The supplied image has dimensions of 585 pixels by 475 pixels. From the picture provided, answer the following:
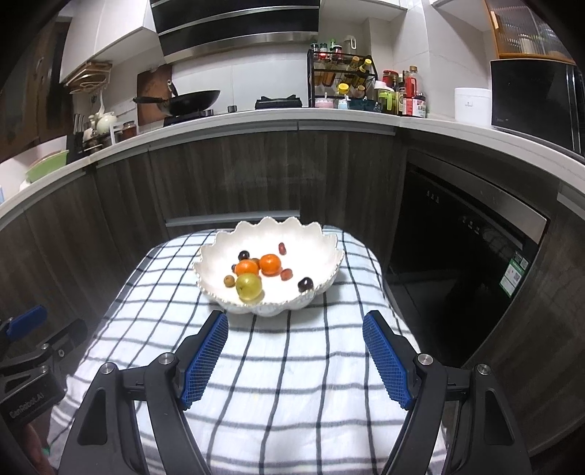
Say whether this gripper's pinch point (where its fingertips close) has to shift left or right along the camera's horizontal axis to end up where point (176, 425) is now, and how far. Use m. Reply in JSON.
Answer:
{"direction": "left", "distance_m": 0.035}

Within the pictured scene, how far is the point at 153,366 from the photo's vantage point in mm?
64

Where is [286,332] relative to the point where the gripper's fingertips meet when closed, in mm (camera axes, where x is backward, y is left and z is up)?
(-212, 14, -91)

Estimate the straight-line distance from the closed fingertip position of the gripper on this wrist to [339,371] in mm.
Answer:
200

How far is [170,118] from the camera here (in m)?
0.810

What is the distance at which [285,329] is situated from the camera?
347mm

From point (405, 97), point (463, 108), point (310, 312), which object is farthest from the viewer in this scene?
point (405, 97)

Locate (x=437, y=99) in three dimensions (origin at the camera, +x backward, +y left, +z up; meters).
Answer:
(-0.634, -0.587, 0.628)

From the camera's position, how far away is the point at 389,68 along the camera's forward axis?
2.776ft

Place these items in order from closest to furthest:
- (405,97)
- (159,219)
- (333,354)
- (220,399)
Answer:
1. (220,399)
2. (333,354)
3. (405,97)
4. (159,219)

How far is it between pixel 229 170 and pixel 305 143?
293 millimetres

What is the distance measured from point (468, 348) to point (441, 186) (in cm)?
45.0

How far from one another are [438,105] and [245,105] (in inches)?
40.01

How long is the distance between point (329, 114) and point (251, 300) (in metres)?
0.630

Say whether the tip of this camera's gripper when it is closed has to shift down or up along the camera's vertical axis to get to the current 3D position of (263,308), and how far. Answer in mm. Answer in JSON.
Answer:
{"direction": "down", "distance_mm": 44}

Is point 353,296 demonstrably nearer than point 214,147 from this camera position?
Yes

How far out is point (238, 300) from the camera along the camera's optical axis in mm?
393

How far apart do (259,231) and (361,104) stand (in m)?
0.656

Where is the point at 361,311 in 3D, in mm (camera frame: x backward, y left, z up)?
(-362, -112, -101)

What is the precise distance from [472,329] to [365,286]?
1.108 ft

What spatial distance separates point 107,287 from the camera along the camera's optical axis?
837 millimetres

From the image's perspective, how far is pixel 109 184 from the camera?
0.741 meters

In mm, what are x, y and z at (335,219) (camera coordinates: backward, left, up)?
(-891, -163, 127)

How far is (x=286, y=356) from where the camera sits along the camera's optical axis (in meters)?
0.303

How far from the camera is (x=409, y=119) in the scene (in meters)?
0.584

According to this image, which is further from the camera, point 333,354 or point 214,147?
point 214,147

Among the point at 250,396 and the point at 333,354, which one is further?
the point at 333,354
